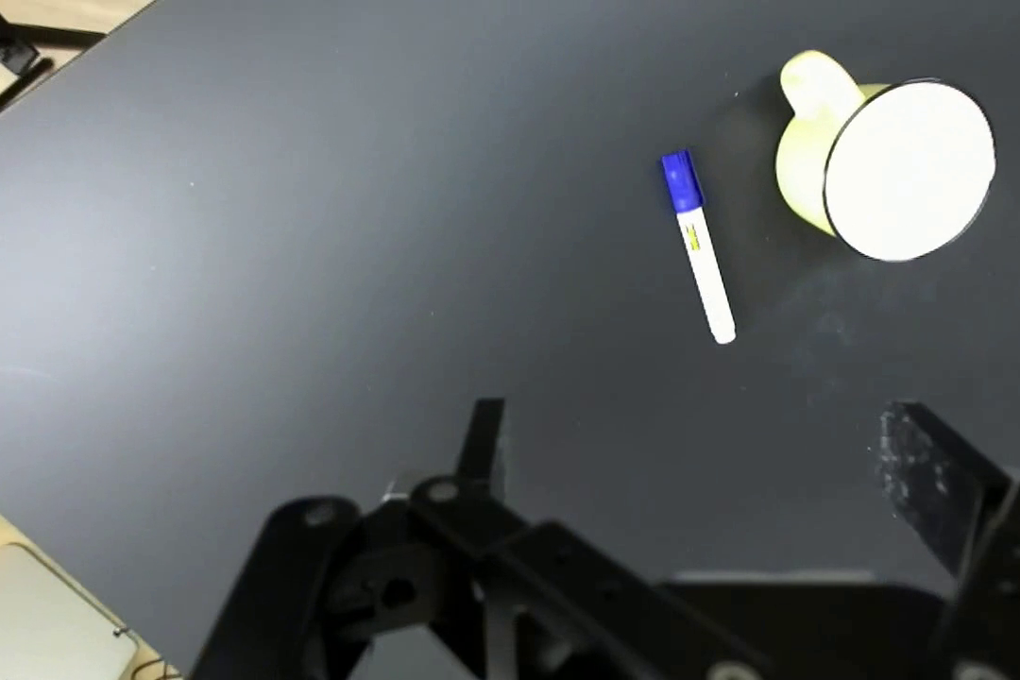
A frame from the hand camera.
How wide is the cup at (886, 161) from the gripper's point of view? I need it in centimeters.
Looks like 12 cm.
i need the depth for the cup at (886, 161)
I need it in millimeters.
Its depth is about 359 mm.
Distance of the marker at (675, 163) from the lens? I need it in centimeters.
Roughly 43 cm.
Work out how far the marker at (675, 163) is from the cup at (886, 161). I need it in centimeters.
Approximately 12 cm.
